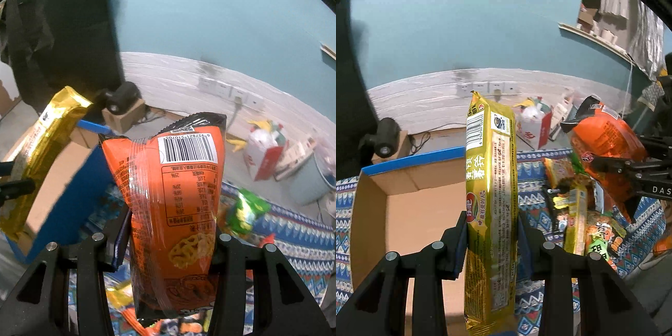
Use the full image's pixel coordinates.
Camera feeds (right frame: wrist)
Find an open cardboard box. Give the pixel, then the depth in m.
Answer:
(371,207), 0.226 m

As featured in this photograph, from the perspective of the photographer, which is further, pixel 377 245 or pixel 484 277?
pixel 377 245

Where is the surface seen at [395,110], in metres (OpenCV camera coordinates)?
(-0.601, -0.333, 0.695)

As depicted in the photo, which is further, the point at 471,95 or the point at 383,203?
the point at 471,95

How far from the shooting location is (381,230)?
23.7 centimetres

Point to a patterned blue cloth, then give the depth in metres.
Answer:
[534,165], 0.393 metres

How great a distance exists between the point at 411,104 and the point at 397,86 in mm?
138

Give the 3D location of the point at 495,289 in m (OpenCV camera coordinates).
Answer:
(-0.004, 0.082, 0.084)

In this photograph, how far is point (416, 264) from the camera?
0.059 meters

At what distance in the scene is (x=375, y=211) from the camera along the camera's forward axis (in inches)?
9.32

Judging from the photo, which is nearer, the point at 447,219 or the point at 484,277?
the point at 484,277

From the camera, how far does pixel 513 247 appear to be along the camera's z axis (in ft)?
0.333

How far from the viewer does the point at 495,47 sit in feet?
1.955

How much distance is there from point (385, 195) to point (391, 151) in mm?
485

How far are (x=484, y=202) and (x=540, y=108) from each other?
0.807 meters

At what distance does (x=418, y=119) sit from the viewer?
79.8 centimetres

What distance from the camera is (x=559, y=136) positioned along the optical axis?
1050 millimetres

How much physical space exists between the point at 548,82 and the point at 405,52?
786 mm

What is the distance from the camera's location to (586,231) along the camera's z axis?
0.947ft
